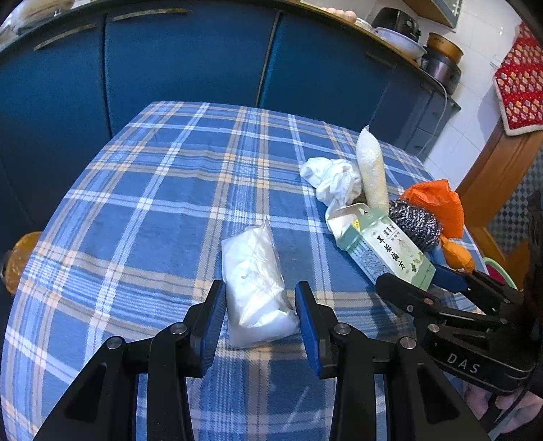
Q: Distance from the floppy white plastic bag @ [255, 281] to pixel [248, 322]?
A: 0.022 meters
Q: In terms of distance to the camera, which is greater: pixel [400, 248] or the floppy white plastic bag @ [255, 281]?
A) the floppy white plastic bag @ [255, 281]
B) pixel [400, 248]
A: B)
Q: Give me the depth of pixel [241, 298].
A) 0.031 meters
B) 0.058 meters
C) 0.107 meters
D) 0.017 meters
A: C)
